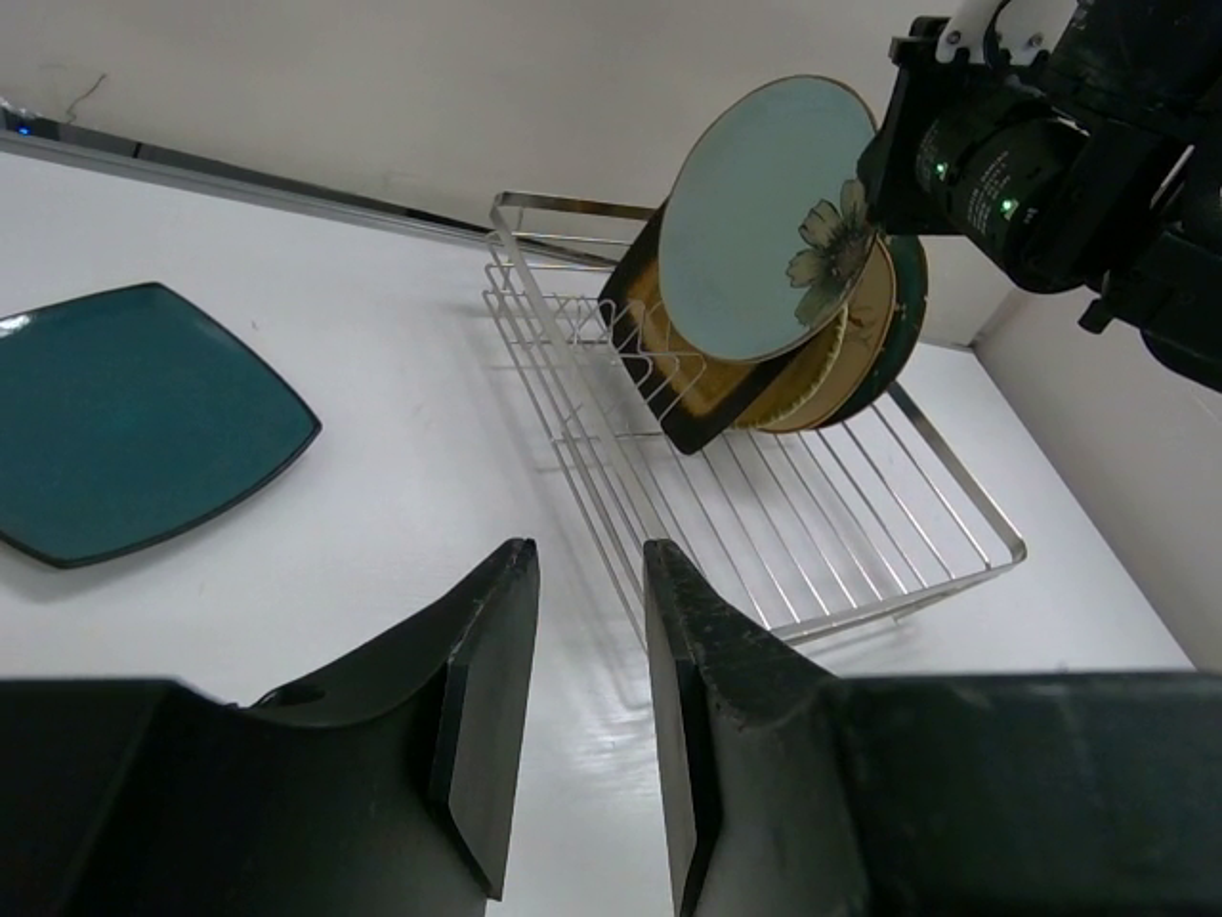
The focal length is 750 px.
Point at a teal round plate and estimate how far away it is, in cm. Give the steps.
Position in the image: (766, 239)
Endpoints: (763, 358), (768, 85)
Size in the image = √((768 − 763)² + (358 − 85)²) = 273 px
Physical size ≈ 18.9 cm
Depth = focal length × physical size ÷ size in the image = 750 × 18.9 ÷ 273 = 51.9 cm
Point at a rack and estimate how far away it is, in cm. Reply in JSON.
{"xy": [854, 524], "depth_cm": 67.2}
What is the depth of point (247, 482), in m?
0.44
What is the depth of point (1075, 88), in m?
0.27
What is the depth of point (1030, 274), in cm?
30.0
